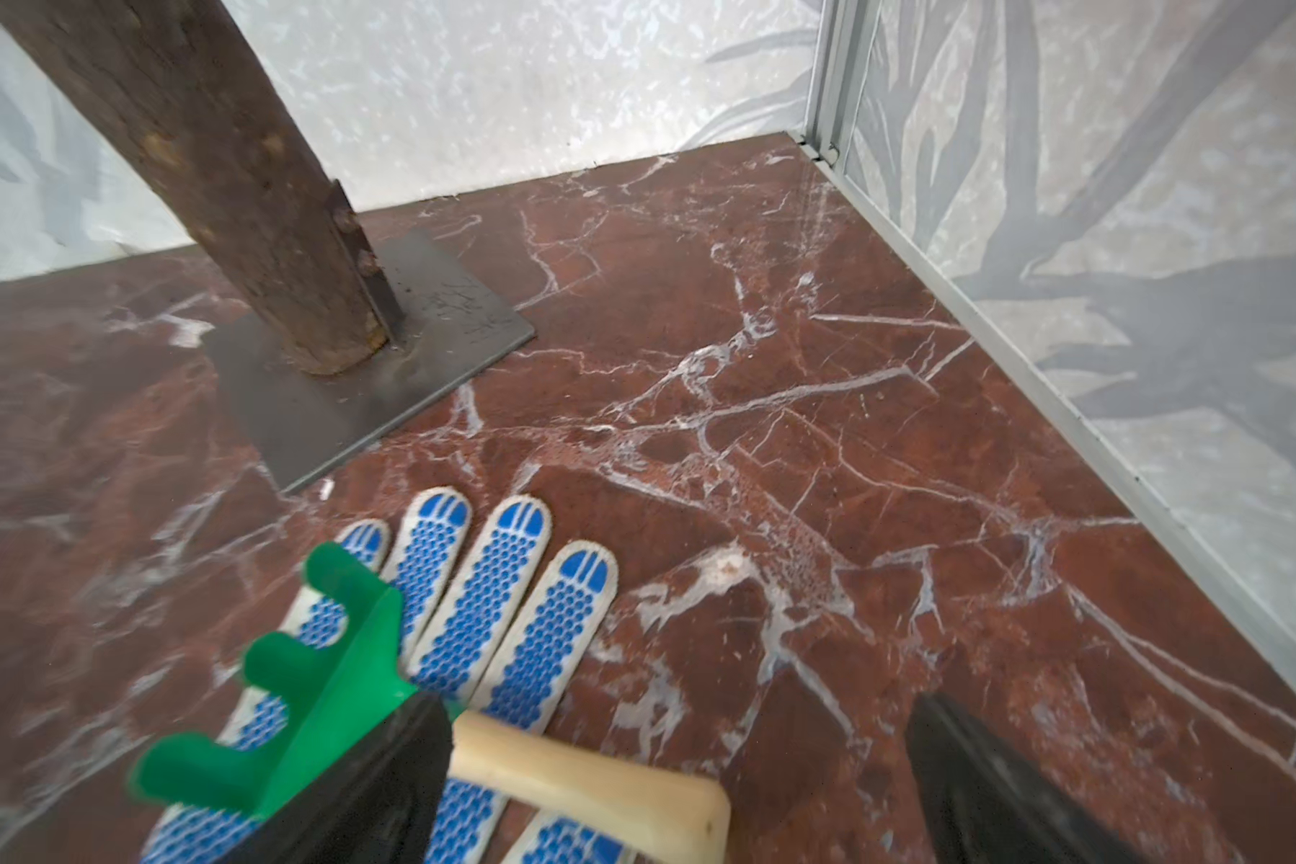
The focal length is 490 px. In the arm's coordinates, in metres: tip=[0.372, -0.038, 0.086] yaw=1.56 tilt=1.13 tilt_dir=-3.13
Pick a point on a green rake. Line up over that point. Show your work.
Green rake: pixel (300, 672)
Where the gripper would land: (686, 766)
Gap right in the picture ~ -0.127 m
Gap up in the picture ~ 0.021 m
Picture right, in the arm's axes = (cos(yaw), sin(yaw)) = (cos(1.56), sin(1.56)) = (0.011, 1.000)
Picture up, in the arm's axes = (-sin(yaw), cos(yaw)) = (-1.000, 0.011)
Move = gap right * picture right + gap up * picture up = -0.127 * (0.011, 1.000) + 0.021 * (-1.000, 0.011) = (-0.022, -0.127) m
New position = tip + move = (0.372, -0.038) + (-0.022, -0.127) = (0.350, -0.165) m
Length of the move = sqrt((-0.022)**2 + (-0.127)**2) = 0.129 m
Lined up to begin with (within 0.02 m)? 0.129 >= 0.02, so no
